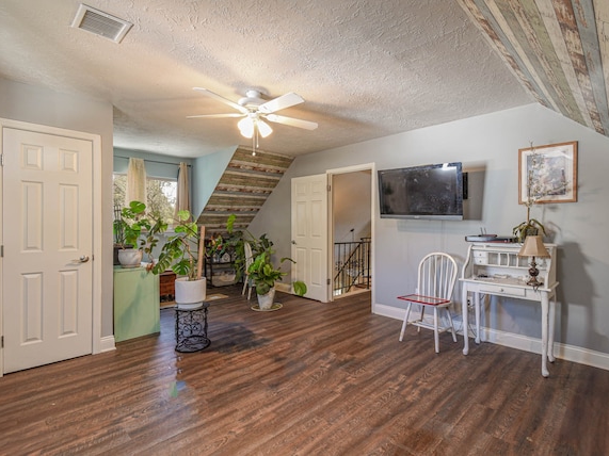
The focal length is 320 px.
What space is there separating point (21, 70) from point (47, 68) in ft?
0.73

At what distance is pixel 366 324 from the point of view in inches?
154

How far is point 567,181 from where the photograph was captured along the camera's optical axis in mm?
2799

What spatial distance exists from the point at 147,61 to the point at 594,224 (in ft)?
12.6

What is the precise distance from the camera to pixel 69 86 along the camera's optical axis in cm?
277

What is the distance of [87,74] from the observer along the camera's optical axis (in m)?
2.52

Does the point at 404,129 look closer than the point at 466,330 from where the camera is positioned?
No

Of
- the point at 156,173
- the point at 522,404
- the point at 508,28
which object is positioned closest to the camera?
the point at 508,28

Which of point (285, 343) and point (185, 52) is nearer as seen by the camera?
point (185, 52)

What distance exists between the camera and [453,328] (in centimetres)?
334

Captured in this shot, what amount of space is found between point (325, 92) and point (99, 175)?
7.49ft

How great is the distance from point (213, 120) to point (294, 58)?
1761 mm

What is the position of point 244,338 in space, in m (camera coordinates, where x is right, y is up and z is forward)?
(-0.65, -1.20, 3.47)

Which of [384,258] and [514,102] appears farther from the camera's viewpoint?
[384,258]

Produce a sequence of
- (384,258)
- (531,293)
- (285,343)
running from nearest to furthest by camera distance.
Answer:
(531,293) < (285,343) < (384,258)

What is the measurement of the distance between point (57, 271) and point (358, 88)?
3.11m

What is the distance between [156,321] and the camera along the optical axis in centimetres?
361

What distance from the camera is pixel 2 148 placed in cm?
262

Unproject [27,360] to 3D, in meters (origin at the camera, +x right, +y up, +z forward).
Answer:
(-2.35, -1.12, 2.75)

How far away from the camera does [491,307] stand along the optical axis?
328cm

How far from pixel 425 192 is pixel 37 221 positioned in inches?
147

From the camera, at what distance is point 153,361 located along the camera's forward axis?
2899mm

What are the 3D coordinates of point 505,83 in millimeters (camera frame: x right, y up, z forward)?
(1653, 1190, 2557)
